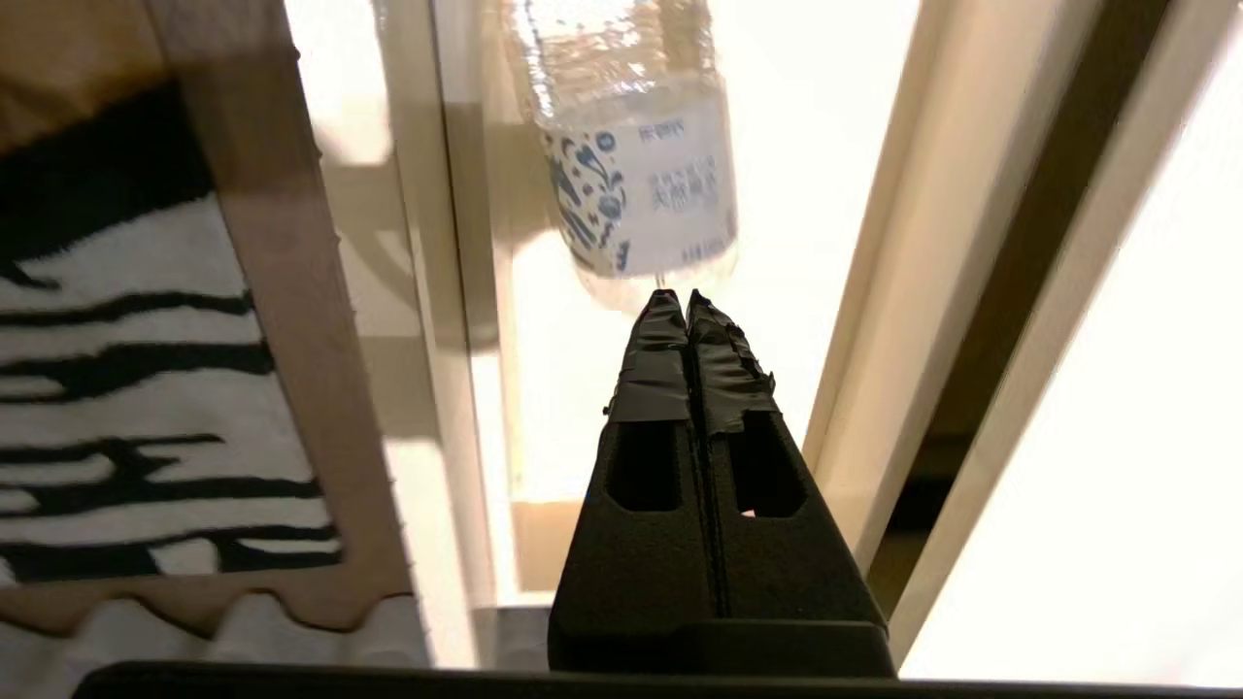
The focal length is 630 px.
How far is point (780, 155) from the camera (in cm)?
26.3
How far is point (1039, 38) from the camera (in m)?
0.20
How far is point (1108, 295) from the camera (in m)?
0.18
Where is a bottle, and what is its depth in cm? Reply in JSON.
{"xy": [654, 219], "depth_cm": 21.2}
